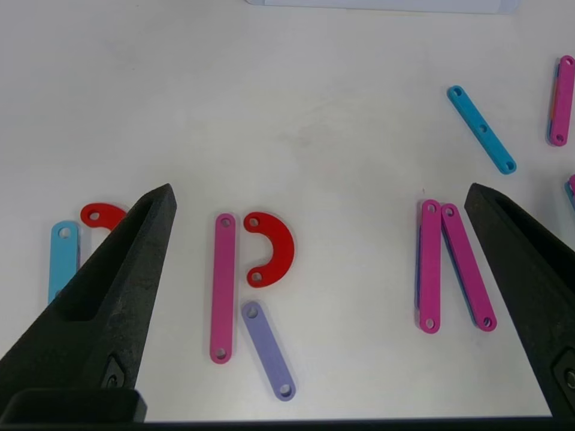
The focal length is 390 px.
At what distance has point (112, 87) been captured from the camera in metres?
0.374

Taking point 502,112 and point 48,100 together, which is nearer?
point 48,100

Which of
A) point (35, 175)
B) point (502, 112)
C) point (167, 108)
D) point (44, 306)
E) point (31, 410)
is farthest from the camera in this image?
point (502, 112)

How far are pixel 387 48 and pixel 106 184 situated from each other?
0.338 metres

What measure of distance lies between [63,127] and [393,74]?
0.346m

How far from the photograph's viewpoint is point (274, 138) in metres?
0.389

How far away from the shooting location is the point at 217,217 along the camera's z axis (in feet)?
1.153

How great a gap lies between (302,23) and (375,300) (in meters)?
0.312

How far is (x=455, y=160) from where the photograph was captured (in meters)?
0.419

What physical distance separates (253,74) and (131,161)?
0.502 feet

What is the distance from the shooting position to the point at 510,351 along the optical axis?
373 millimetres

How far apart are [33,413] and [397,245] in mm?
353

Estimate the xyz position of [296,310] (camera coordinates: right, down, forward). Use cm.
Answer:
(0.9, 8.6, 34.9)

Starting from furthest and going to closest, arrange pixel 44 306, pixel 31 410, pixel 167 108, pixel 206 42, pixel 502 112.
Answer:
pixel 502 112
pixel 206 42
pixel 167 108
pixel 44 306
pixel 31 410

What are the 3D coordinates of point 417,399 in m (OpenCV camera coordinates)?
(0.118, 0.167, 0.347)

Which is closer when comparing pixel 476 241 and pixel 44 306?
pixel 44 306

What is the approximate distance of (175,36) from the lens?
15.75 inches

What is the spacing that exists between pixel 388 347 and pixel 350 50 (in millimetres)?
320

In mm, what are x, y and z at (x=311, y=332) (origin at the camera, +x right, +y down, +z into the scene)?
(22, 105, 347)

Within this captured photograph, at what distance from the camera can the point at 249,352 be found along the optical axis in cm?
33.4

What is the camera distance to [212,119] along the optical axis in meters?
0.383

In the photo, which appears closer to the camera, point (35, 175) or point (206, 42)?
point (35, 175)

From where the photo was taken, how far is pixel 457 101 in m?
0.434
